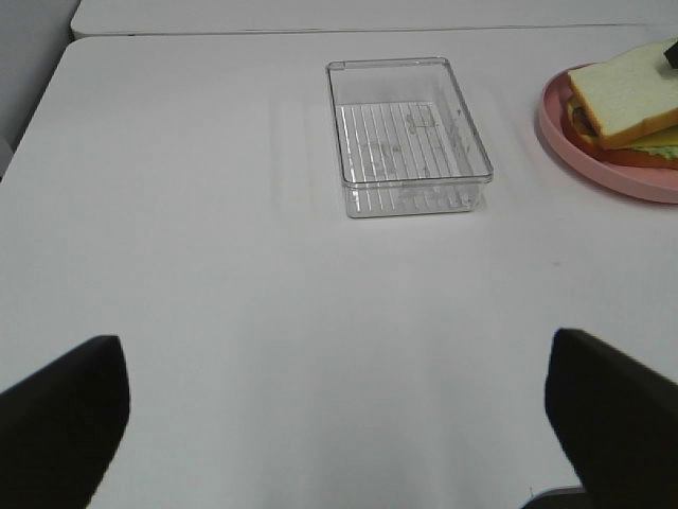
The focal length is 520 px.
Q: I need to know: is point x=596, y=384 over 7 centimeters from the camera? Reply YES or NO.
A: YES
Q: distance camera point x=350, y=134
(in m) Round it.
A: Roughly 0.56 meters.
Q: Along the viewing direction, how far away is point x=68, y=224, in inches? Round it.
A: 19 inches.
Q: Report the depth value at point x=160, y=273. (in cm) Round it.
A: 44 centimeters or so.
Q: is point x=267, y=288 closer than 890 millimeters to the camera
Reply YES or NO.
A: YES
